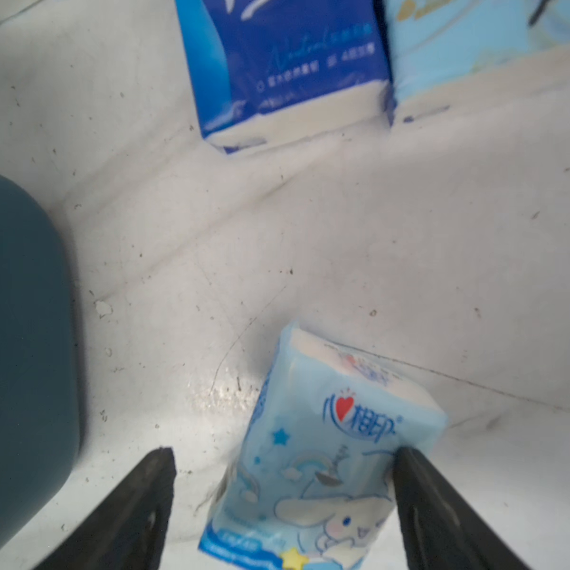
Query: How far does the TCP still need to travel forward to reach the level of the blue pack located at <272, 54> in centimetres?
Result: 3
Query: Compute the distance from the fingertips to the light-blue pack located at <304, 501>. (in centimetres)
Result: 1
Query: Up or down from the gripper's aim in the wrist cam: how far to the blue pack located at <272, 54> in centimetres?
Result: up by 10
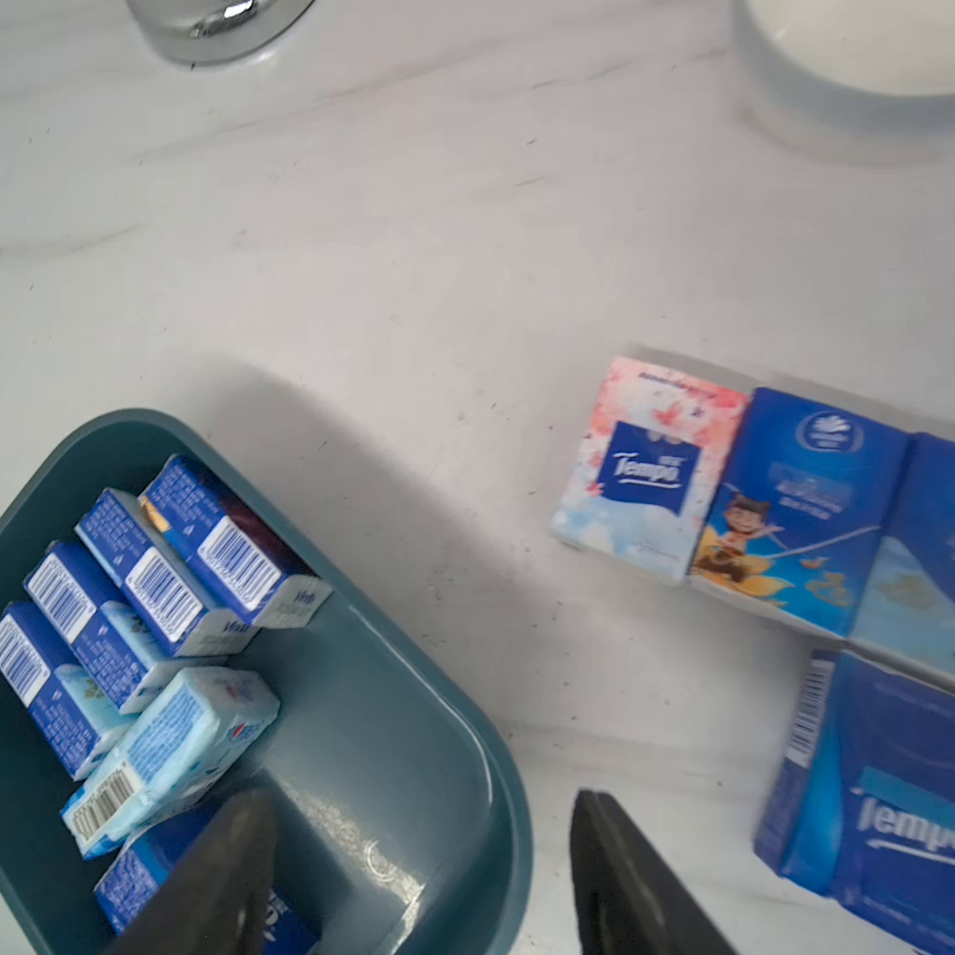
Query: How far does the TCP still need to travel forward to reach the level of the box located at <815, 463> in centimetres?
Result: 13
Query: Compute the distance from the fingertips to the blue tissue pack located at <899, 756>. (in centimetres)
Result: 18
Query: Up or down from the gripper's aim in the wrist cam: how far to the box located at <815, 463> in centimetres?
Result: up by 1
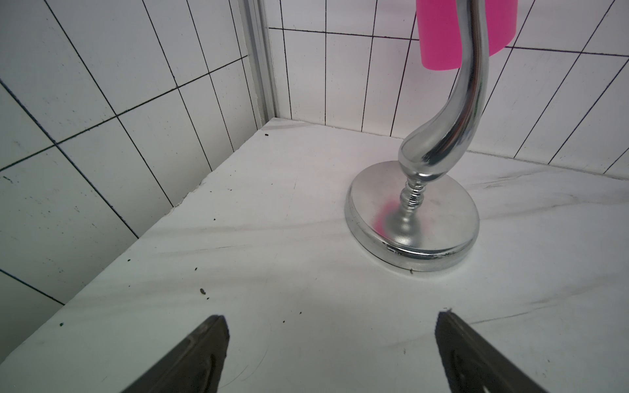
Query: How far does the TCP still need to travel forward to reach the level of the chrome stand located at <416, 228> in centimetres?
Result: 12
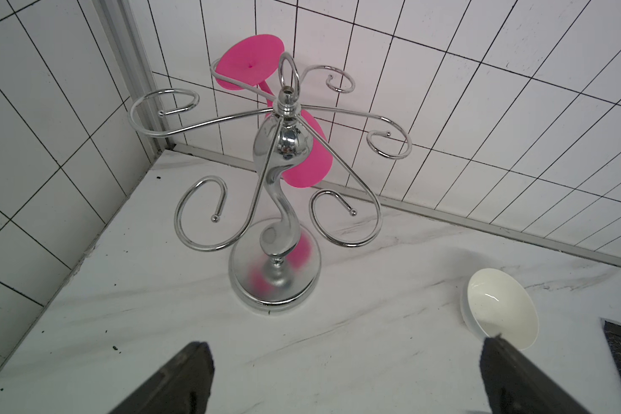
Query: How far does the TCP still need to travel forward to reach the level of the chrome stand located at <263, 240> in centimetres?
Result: 27
